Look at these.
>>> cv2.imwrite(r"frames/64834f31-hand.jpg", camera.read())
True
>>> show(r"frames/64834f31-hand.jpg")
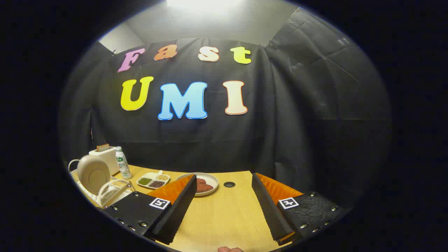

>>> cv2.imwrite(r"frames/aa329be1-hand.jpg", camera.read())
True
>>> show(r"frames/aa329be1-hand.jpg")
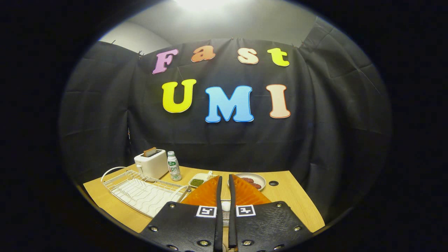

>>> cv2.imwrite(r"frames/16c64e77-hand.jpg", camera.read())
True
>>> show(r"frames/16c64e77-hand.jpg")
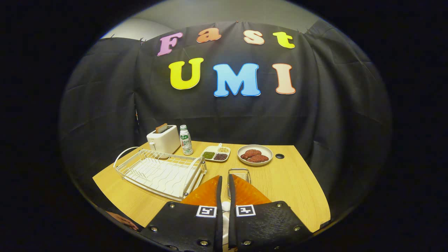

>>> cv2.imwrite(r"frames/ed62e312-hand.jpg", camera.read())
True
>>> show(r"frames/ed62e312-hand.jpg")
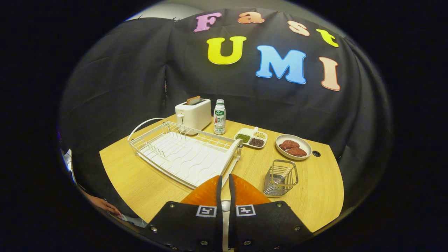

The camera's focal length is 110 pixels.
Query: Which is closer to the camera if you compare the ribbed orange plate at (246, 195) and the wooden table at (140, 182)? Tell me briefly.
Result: The ribbed orange plate is the nearer one.
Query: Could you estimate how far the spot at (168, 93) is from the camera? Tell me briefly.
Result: It's 929 mm away.
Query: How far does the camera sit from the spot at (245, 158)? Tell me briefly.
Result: That's 431 mm.
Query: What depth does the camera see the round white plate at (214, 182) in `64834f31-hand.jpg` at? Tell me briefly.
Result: It's 476 mm away.
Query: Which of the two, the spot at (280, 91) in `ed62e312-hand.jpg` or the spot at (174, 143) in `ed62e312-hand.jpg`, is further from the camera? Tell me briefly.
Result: Looks like the spot at (280, 91) in `ed62e312-hand.jpg`.
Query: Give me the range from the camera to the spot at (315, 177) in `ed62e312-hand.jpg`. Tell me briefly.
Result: Looks like 314 mm.
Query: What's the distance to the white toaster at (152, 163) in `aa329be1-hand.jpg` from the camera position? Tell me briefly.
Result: Roughly 478 mm from the viewpoint.
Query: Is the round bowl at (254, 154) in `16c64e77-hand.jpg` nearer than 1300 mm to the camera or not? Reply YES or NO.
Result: YES
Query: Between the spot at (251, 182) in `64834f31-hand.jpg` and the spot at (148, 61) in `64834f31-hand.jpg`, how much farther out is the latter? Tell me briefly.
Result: Estimated 112 mm.
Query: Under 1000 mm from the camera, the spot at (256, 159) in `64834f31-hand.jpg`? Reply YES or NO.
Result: YES
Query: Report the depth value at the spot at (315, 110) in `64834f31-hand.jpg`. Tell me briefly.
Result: I'd say 545 mm.
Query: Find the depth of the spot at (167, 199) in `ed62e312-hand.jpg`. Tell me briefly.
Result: Looks like 219 mm.
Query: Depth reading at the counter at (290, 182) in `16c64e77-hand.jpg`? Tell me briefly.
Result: Somewhere near 383 mm.
